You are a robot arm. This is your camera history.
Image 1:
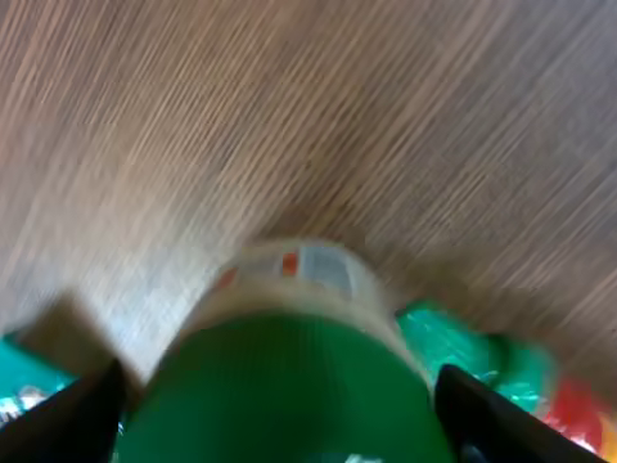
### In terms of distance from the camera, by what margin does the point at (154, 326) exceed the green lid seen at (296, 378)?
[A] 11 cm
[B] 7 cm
[A]

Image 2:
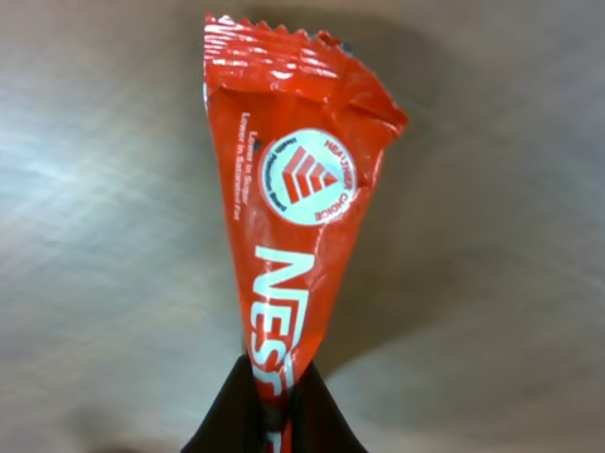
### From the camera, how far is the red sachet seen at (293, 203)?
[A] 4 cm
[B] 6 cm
[B]

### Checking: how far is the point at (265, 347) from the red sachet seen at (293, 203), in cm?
3 cm

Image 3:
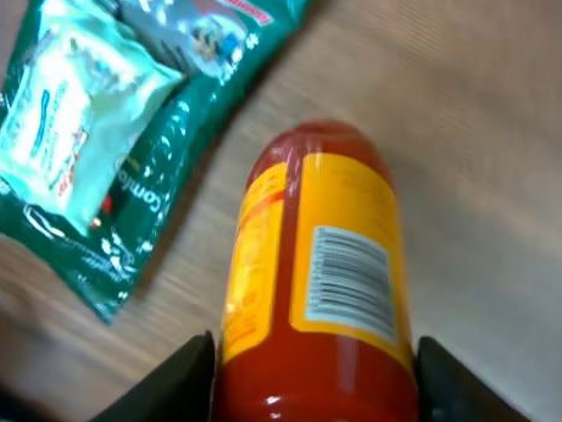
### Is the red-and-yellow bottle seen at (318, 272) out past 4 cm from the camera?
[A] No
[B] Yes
[B]

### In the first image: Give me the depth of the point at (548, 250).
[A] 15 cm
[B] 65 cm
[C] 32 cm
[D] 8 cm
[A]

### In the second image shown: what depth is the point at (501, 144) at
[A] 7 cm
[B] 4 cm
[A]

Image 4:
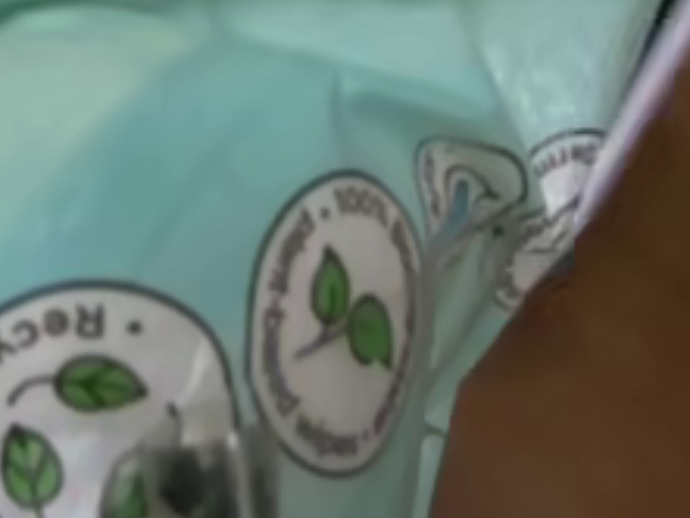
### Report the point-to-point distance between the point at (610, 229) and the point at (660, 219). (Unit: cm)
2 cm

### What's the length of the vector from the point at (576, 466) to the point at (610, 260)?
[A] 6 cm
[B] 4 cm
[A]

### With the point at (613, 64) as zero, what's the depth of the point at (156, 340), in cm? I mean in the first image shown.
4 cm

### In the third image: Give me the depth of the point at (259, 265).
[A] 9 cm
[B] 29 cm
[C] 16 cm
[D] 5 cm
[A]

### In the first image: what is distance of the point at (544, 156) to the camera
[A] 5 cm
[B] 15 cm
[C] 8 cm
[B]

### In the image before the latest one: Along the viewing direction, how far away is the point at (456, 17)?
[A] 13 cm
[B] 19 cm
[B]

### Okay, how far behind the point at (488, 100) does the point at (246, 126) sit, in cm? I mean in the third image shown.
4 cm

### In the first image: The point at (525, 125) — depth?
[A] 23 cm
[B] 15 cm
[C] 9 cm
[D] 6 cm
[B]

